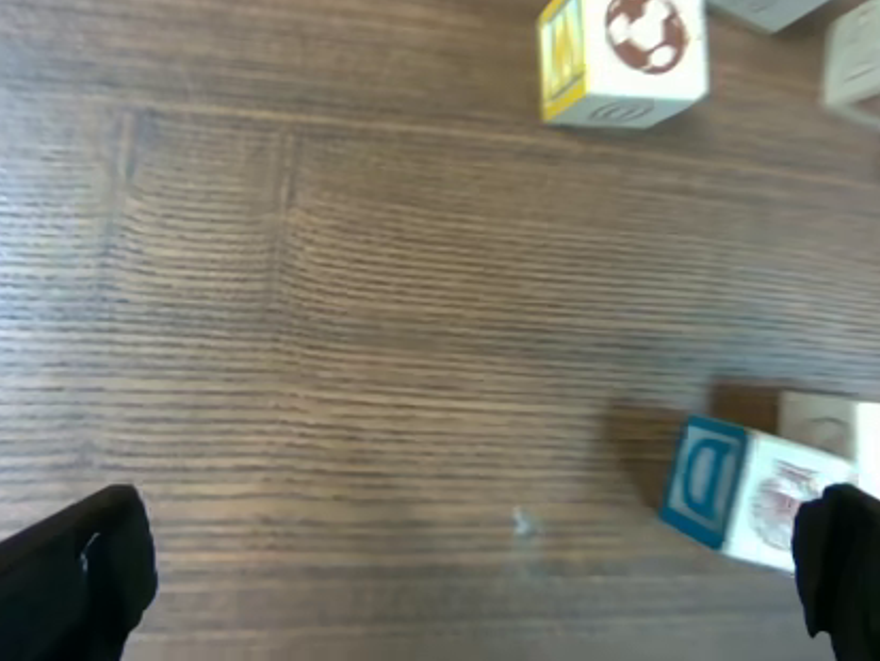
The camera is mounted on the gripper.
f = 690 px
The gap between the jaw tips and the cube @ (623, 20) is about 11.6cm.
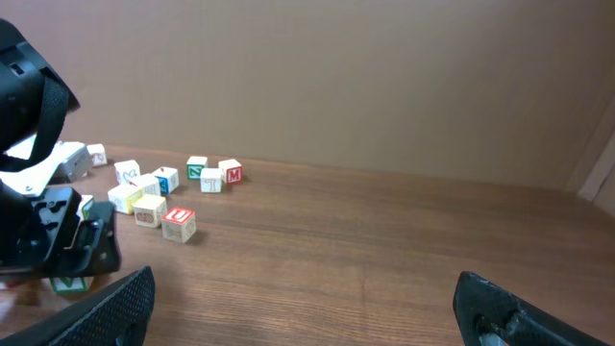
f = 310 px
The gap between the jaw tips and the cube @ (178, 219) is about 32.7cm.
